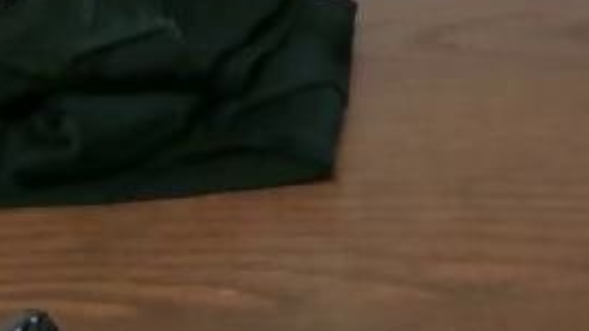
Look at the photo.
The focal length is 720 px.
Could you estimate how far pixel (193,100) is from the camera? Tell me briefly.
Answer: I'd estimate 403 mm.
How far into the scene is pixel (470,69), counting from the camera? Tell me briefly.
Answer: I'd estimate 485 mm.
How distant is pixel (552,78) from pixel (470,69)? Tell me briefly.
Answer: Straight line: 56 mm.
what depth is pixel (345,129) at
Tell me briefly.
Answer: 443 mm from the camera.
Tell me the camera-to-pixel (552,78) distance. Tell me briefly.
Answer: 466 mm, roughly.
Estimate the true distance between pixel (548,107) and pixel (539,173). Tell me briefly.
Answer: ~68 mm
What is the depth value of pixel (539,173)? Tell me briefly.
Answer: 389 mm.
